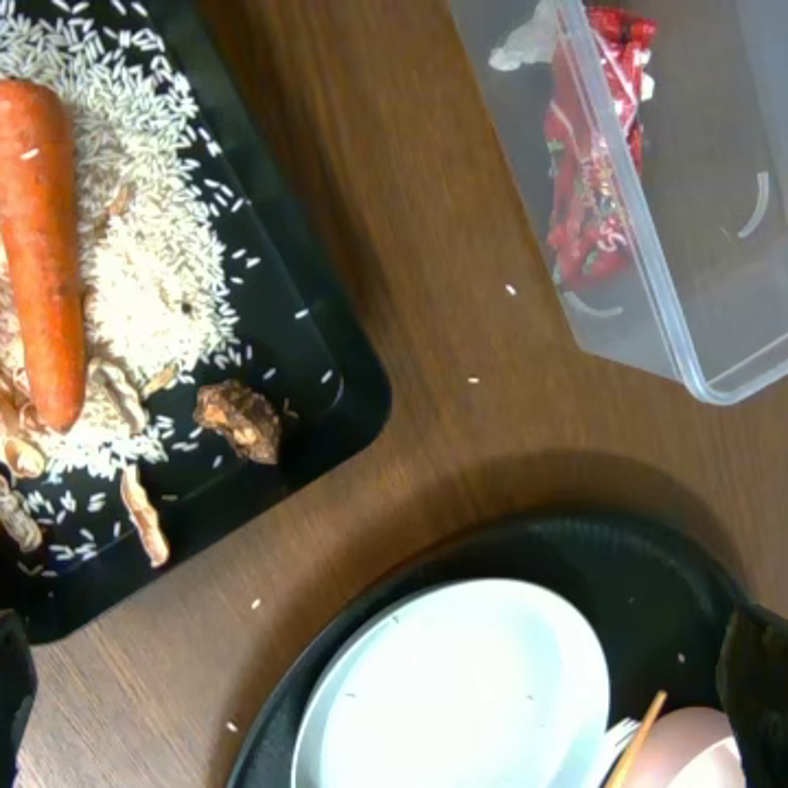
The fingertips will meet the carrot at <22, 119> after a gripper-frame move of 12.7 centimeters left, 5.0 centimeters up and 19.6 centimeters forward.
To bring the tool in line with the brown chunk at <237, 414>, nudge it left.
The forward offset of the brown chunk at <237, 414> from the gripper's fingertips along the gripper's pointing direction is 20.1 centimeters.
